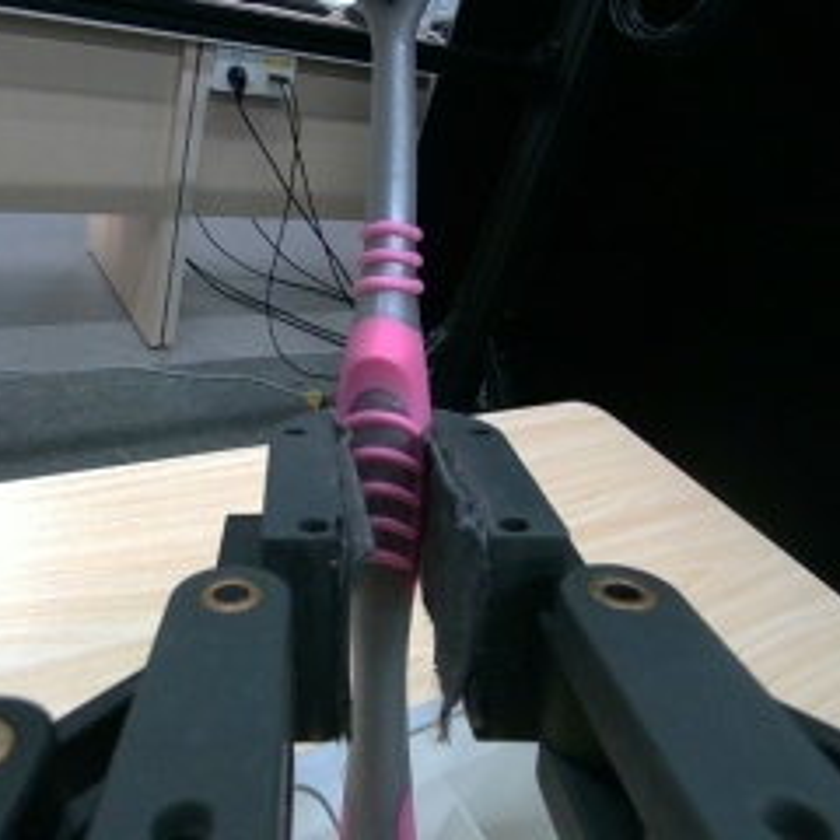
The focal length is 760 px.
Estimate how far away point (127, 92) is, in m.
1.411
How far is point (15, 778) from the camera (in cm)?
5.4
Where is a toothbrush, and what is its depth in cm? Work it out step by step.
Location: (386, 386)
Endpoints: (344, 420), (428, 420)
Apparent size = 428 - 344 = 84 px
Real size: about 1.2 cm
Distance from the camera = focal length * real size / apparent size = 760 * 1.2 / 84 = 10.9 cm
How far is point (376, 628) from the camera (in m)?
0.098
